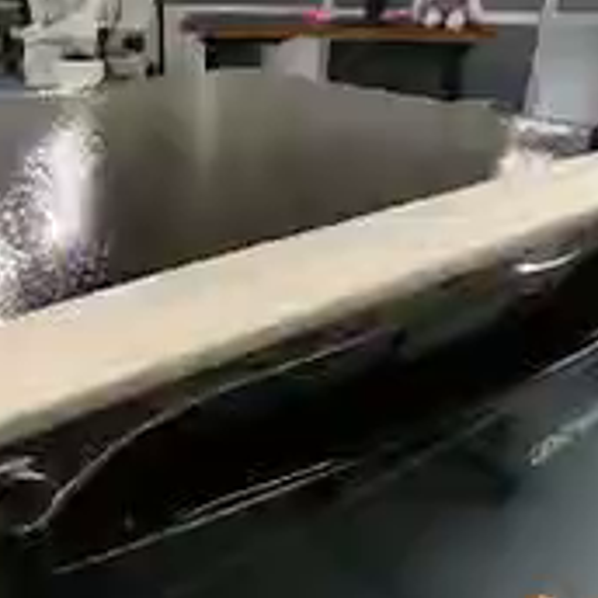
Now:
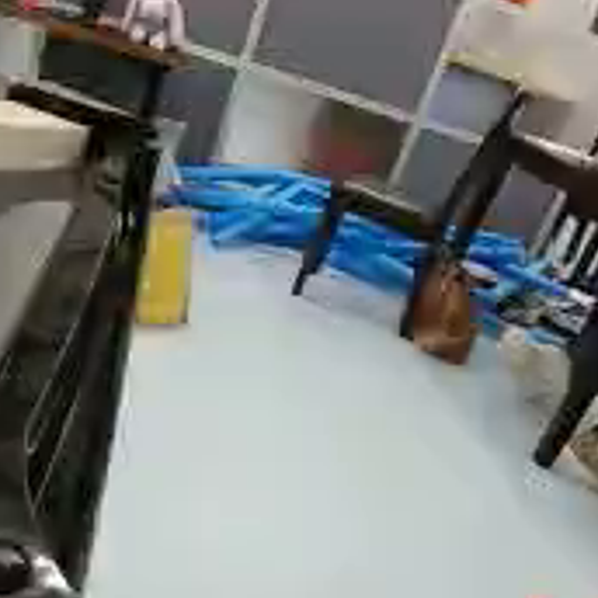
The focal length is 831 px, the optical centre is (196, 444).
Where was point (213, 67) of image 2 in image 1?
[516, 30]
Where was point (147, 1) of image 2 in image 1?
out of view
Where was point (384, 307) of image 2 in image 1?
out of view
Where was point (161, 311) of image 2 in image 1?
hidden
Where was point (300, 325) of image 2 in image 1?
out of view
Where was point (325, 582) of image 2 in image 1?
out of view
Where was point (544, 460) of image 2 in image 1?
out of view
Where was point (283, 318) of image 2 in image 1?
out of view
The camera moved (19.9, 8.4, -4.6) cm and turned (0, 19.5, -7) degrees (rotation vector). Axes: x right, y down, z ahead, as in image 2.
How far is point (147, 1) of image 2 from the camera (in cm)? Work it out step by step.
Match in image 1: out of view, so can't triangulate
Estimated depth ≈ 294.9 cm
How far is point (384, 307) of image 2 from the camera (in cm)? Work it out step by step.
Match in image 1: out of view, so can't triangulate
Estimated depth ≈ 343.1 cm
